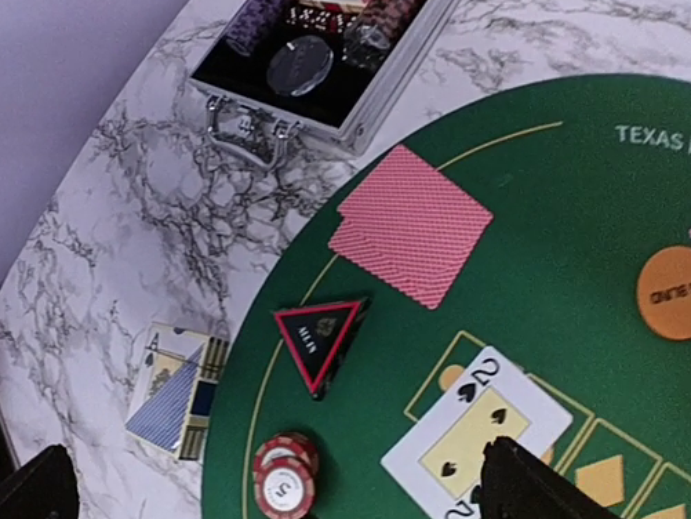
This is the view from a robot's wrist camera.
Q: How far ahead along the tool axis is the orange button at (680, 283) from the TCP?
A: Still 9.0 cm.
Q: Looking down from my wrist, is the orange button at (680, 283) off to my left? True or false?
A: False
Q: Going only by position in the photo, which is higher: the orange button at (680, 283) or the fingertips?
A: In the photo, the orange button at (680, 283) appears higher than the fingertips.
